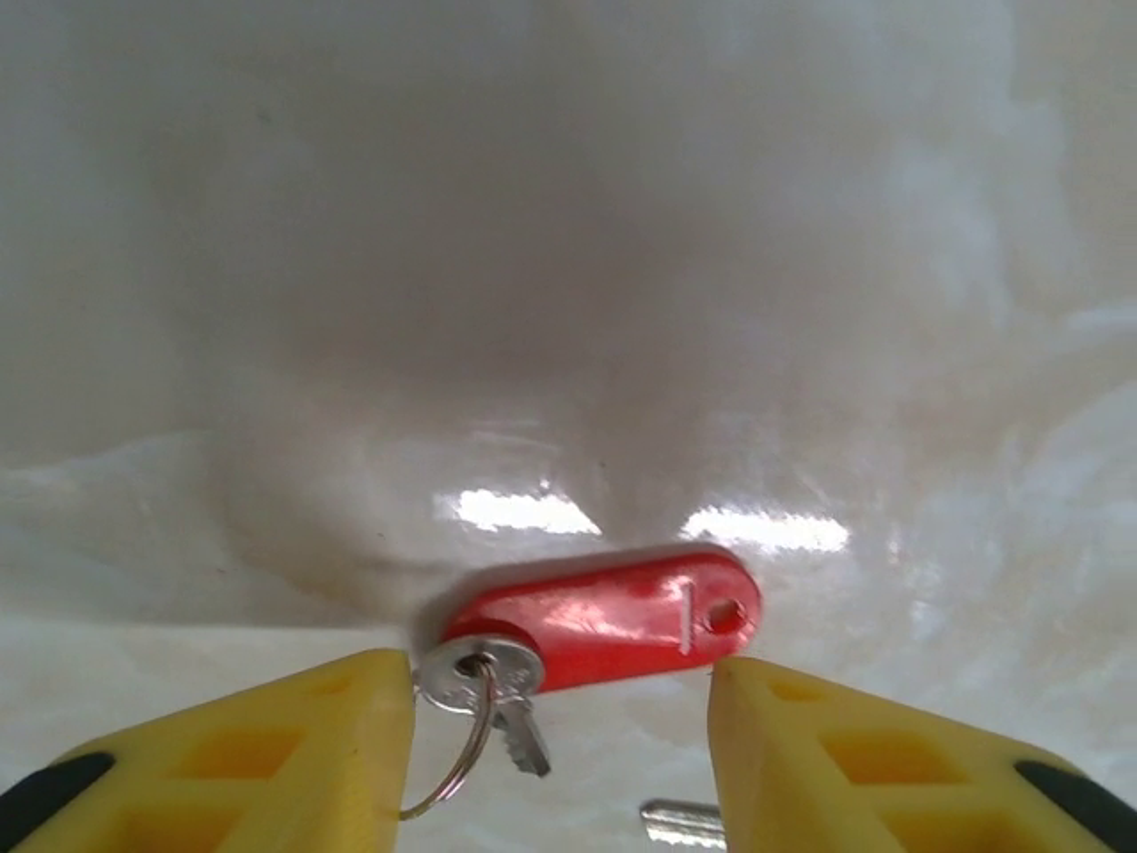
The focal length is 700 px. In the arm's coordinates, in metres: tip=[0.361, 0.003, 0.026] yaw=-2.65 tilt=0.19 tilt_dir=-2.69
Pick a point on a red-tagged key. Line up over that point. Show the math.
Red-tagged key: pixel (604, 622)
Where the gripper would land: (550, 636)
Offset right in the picture ≈ 0.007 m
Offset up in the picture ≈ 0.001 m
Picture right, in the arm's axes = (cos(yaw), sin(yaw)) = (cos(-2.65), sin(-2.65)) = (-0.882, -0.472)
Picture up, in the arm's axes = (-sin(yaw), cos(yaw)) = (0.472, -0.882)
Move = offset right * picture right + offset up * picture up = 0.007 * (-0.882, -0.472) + 0.001 * (0.472, -0.882) = (-0.006, -0.004) m
New position = tip + move = (0.361, 0.003) + (-0.006, -0.004) = (0.355, -0.001) m
Distance to move = sqrt((-0.006)^2 + (-0.004)^2) = 0.007 m
Lined up to begin with (within 0.02 m)? 0.007 < 0.02, so yes
